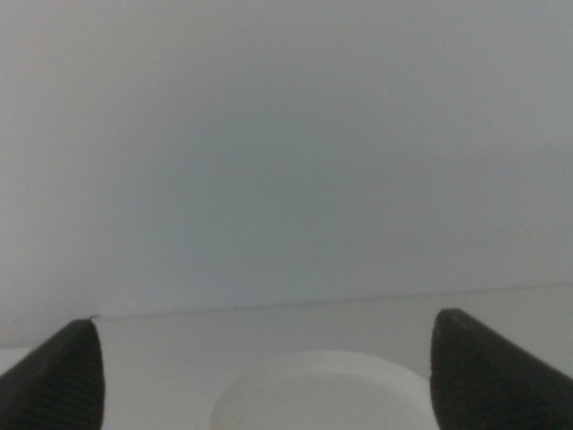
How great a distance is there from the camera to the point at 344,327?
0.60m

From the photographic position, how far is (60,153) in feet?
1.94

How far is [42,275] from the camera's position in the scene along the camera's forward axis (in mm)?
634

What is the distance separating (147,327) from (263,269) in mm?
153

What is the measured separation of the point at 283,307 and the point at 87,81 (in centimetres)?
33.9

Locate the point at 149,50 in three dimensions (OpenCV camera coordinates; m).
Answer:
(-0.144, -0.174, 0.566)

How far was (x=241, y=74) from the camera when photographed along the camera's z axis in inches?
22.93

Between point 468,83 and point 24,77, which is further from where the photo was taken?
point 468,83

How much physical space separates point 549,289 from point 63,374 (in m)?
0.67

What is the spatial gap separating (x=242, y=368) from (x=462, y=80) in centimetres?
38.7

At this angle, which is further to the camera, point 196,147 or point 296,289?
point 296,289

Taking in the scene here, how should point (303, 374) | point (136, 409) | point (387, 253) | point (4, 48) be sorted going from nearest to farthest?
point (136, 409) → point (303, 374) → point (4, 48) → point (387, 253)

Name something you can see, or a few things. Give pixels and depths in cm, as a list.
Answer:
- pale worktop (179, 346): 57.7 cm
- white bowl (327, 394): 47.5 cm

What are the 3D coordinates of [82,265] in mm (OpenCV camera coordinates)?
(-244, 61, 635)

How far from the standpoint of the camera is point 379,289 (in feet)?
2.22

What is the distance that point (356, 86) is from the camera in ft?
1.96

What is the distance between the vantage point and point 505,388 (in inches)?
3.55

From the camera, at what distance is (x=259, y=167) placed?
24.25 inches
